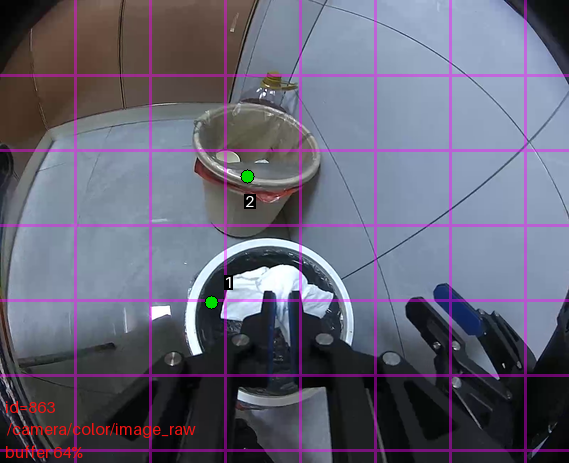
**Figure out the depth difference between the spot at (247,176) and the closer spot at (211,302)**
1.8 inches

